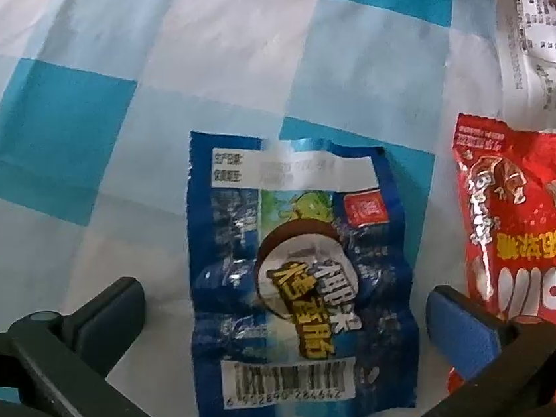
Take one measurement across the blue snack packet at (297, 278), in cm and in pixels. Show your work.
Real size ≈ 6.7 cm
Edge pixels: (190, 282), (410, 274)
Size in the image = √((410 - 190)² + (282 - 274)²) = 220 px
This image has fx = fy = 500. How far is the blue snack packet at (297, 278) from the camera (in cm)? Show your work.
Depth = focal length × real size / size in the image = 500 × 6.7 / 220 = 15.2 cm
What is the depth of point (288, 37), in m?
0.18
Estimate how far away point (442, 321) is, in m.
0.13
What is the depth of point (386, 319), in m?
0.14
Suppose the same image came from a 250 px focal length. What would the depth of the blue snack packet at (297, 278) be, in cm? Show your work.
Depth = focal length × real size / size in the image = 250 × 6.7 / 220 = 7.6 cm
